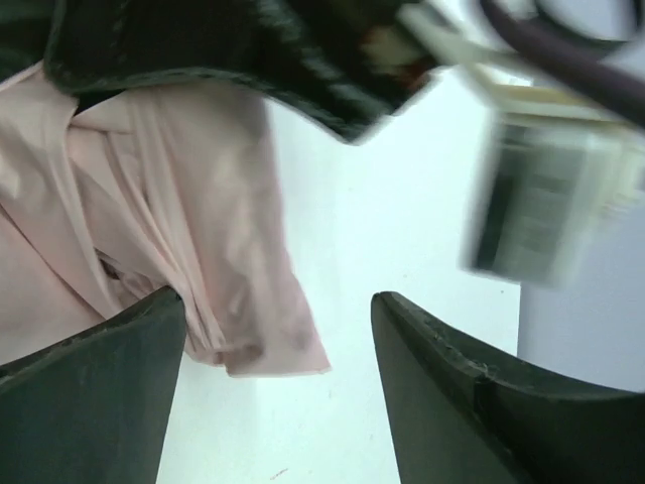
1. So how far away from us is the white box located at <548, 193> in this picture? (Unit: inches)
From where the picture was taken, the white box located at <548, 193> is about 4 inches away.
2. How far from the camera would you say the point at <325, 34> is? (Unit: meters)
The camera is separated from the point at <325, 34> by 0.10 meters.
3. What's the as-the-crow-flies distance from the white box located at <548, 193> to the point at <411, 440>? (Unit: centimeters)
The estimated distance from the point at <411, 440> to the white box located at <548, 193> is 7 centimeters.
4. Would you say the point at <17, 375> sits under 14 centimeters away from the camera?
Yes.
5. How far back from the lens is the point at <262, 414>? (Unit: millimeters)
The camera is separated from the point at <262, 414> by 279 millimeters.
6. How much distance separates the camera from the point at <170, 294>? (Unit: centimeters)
Measured from the camera, the point at <170, 294> is 13 centimeters away.
